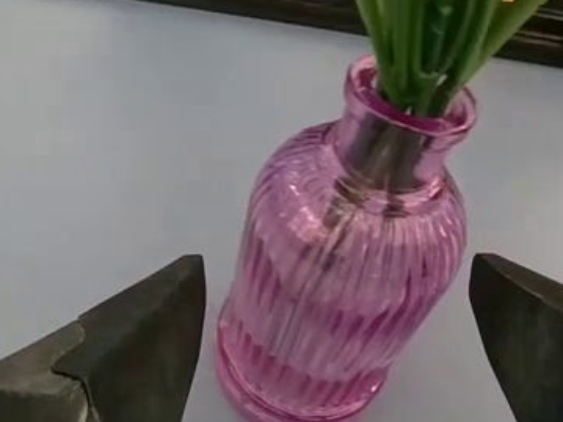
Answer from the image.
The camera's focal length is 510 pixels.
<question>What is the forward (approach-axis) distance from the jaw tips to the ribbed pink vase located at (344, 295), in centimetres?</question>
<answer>0.9</answer>
